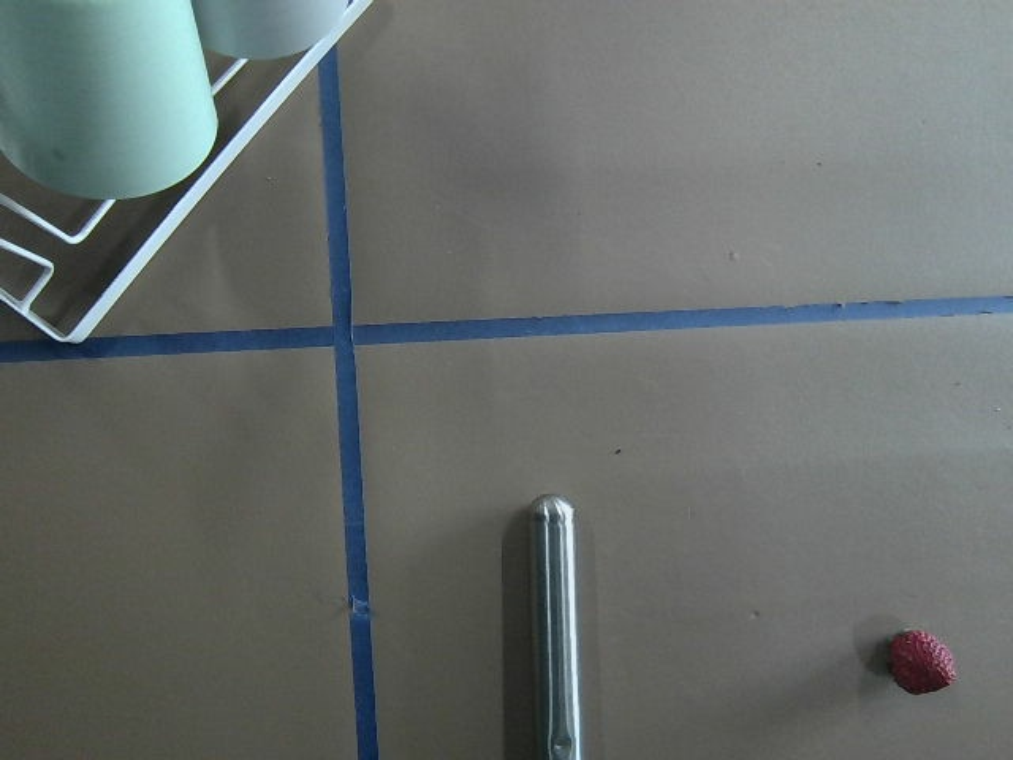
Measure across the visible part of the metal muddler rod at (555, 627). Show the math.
True span ≈ 2.1 cm
Edges: (534, 628), (577, 627)
Span in the image = √((577 − 534)² + (628 − 627)²) = 43 px
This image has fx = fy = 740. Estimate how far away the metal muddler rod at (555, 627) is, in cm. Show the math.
Depth = focal length × true span ÷ span in the image = 740 × 2.1 ÷ 43 = 36.1 cm
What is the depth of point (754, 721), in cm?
38.9
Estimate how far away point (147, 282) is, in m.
0.351
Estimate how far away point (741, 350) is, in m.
0.392
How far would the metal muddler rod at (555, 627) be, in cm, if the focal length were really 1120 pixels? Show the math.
Depth = focal length × true span ÷ span in the image = 1120 × 2.1 ÷ 43 = 54.7 cm
